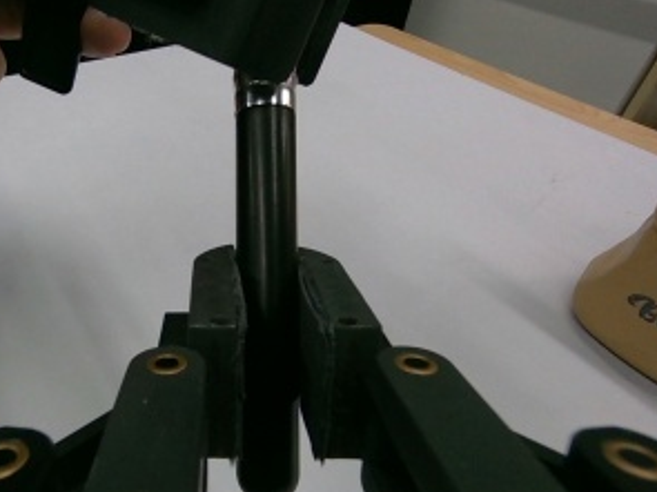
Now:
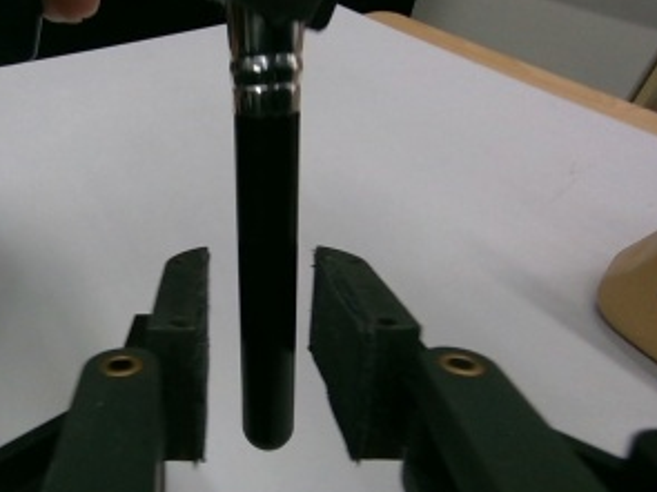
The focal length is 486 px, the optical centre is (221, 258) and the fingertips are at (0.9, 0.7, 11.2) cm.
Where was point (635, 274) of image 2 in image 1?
[607, 279]
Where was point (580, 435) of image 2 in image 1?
[531, 434]
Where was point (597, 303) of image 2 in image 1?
[573, 308]
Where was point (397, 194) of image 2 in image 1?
[388, 201]
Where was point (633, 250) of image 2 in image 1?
[606, 256]
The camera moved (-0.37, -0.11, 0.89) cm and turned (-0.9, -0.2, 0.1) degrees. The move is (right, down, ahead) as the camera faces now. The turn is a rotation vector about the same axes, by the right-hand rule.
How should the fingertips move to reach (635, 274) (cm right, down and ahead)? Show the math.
Same point in image 1: (607, 279)
Lens distortion: small
Without the rotation = (607, 279) rotated by (0.9, 0.2, -0.1) degrees = (610, 271)
Parallax in x = 610 - 635 = -25 px
Pixels from centre = 610 - 221 = 389 px
Depth = (focal length * move right - pixels from centre * move ahead) / parallax = (486 * (-0.37) - 389 * 0.89) / (-25) = (-179.82 - 346.21) / (-25) = -526.03 / (-25) = 21.0 cm
Right of the camera: about 18.1 cm
Down from the camera: about 0.7 cm
From the fingertips = (right, down, depth) - fingertips = (18.1, 0.7, 21.0) - (0.9, 0.7, 11.2) = (17.2, 0.0, 9.8) cm
If I closed now, would that point be between the fingertips? no
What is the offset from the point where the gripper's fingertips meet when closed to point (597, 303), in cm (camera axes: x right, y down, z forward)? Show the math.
Same point in image 1: (573, 308)
Lens distortion: small
Without the rotation = (573, 308) rotated by (0.9, 0.2, -0.1) degrees = (575, 300)
Parallax in x = 575 - 597 = -22 px
Pixels from centre = 575 - 221 = 354 px
Depth = (focal length * move right - pixels from centre * move ahead) / parallax = (486 * (-0.37) - 354 * 0.89) / (-22) = (-179.82 - 315.06) / (-22) = -494.88 / (-22) = 22.5 cm
Right of the camera: about 17.7 cm
Down from the camera: about 2.2 cm
From the fingertips = (right, down, depth) - fingertips = (17.7, 2.2, 22.5) - (0.9, 0.7, 11.2) = (16.8, 1.5, 11.3) cm
If I closed now, would that point be between the fingertips? no
